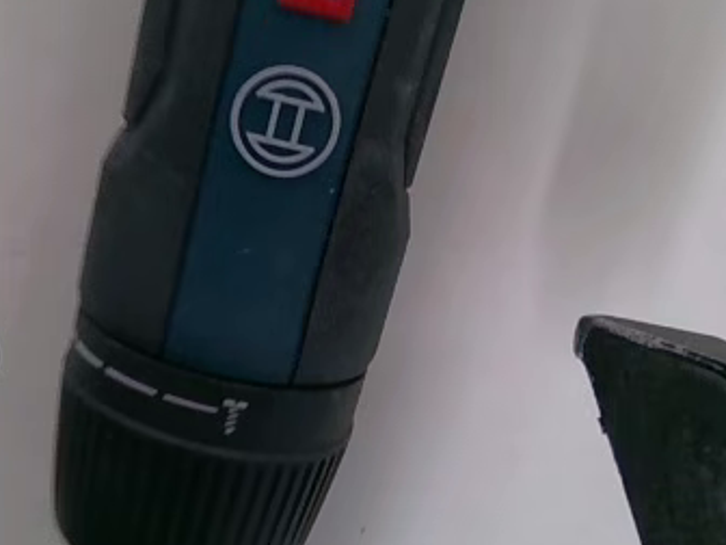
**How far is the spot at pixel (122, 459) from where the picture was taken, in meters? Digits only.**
0.100

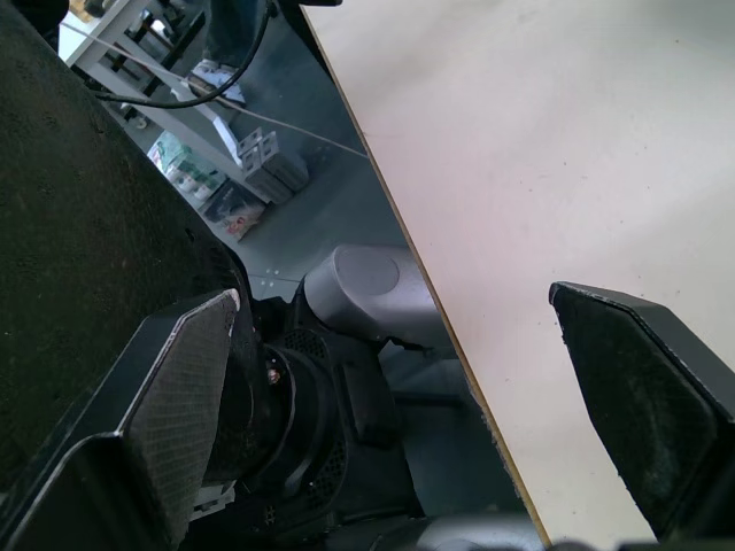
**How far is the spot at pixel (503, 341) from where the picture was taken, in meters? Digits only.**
0.188

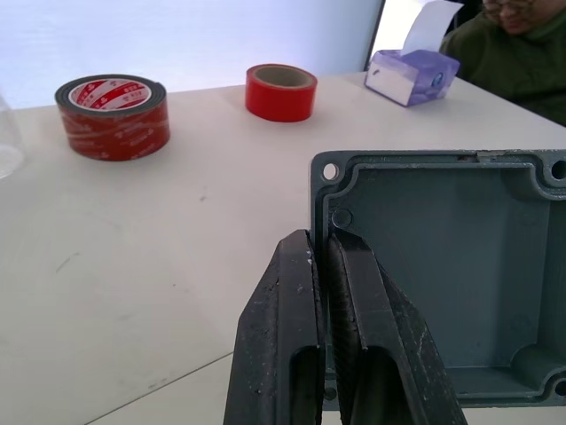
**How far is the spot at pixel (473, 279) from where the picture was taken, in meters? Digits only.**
0.104

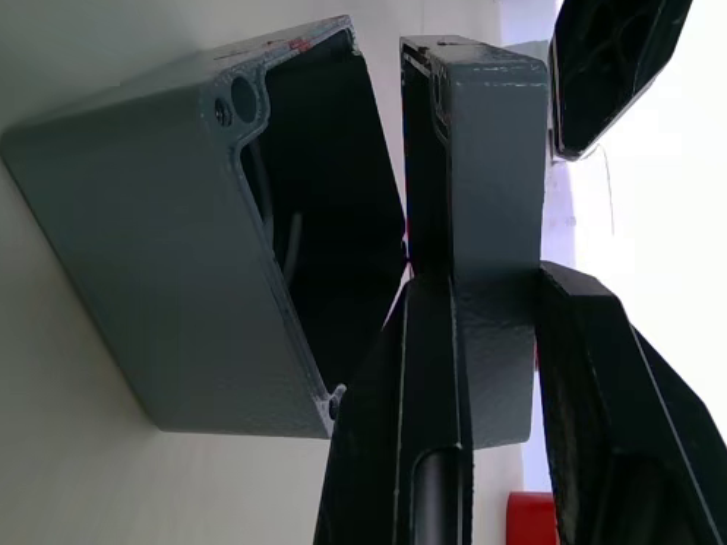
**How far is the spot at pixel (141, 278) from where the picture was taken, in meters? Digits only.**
0.107

